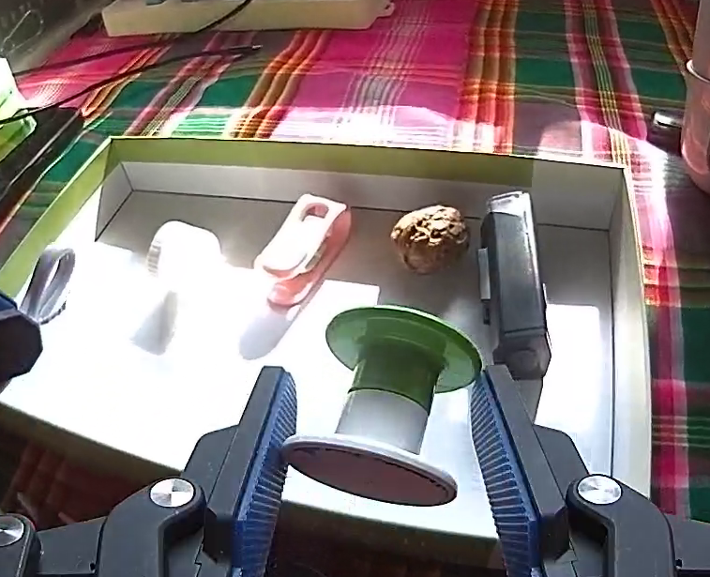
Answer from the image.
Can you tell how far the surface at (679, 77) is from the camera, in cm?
Somewhere near 30 cm.
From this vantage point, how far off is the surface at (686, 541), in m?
I'd say 0.07 m.
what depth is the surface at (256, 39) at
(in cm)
I'd say 39 cm.
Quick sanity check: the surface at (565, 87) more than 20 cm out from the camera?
Yes.
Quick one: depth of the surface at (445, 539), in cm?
I'd say 13 cm.
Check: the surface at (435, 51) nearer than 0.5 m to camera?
Yes.
